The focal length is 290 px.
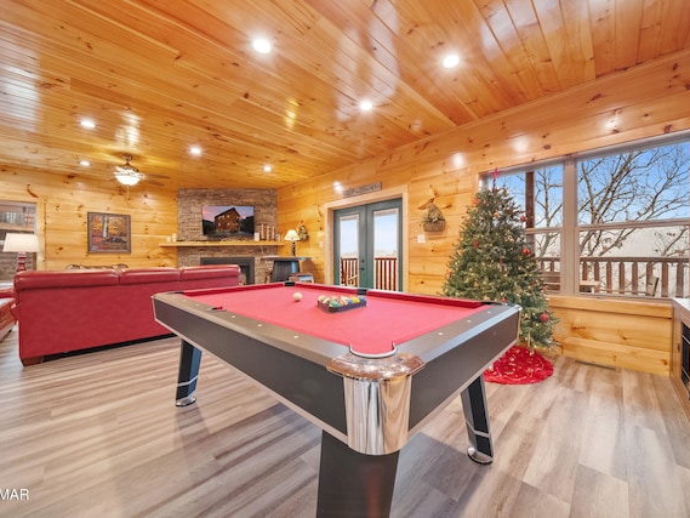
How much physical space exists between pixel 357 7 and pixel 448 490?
276cm

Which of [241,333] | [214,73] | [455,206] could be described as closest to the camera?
[241,333]

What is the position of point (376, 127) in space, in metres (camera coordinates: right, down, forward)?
(0.42, -1.65, 3.62)

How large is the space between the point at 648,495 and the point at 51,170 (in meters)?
8.54

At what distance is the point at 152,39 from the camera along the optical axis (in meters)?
2.25

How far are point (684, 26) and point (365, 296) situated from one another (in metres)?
2.98

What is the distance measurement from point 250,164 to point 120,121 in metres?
1.87

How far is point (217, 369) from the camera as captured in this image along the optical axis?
2708 millimetres

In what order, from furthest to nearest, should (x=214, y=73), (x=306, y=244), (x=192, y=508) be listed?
(x=306, y=244), (x=214, y=73), (x=192, y=508)

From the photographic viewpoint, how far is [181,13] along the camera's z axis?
2013 mm

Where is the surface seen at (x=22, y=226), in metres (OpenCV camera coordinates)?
(-5.94, -0.61, 5.77)

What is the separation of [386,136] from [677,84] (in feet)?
8.99

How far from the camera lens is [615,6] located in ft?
5.85

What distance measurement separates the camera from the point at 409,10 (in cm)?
187

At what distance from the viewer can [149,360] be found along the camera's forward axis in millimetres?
2953

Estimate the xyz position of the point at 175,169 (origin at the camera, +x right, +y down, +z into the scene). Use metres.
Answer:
(-3.11, -1.66, 5.59)

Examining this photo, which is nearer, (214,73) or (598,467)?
(598,467)

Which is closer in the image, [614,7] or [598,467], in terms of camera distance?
[598,467]

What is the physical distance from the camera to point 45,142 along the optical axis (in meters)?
4.34

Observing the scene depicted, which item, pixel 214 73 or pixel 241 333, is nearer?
pixel 241 333

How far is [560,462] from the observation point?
1.39m

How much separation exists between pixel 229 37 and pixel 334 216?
356 centimetres

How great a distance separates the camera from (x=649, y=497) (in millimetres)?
1155
